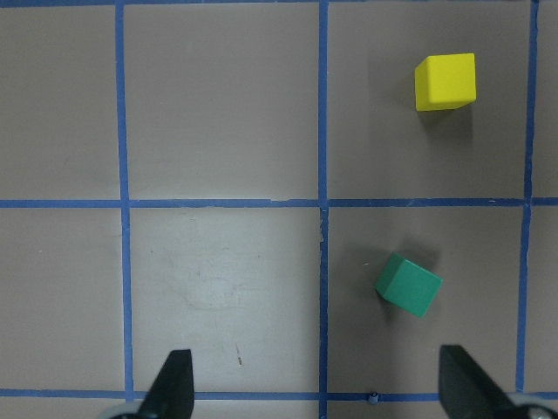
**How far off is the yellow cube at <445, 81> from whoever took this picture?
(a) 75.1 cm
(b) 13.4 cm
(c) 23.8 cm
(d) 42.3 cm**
d

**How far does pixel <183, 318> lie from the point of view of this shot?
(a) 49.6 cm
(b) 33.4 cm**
a

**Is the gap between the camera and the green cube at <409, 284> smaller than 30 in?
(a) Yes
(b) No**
a

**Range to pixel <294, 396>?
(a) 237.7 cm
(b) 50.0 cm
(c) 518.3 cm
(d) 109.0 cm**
b

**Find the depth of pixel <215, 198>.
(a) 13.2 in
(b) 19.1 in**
b

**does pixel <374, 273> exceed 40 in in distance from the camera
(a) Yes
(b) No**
b

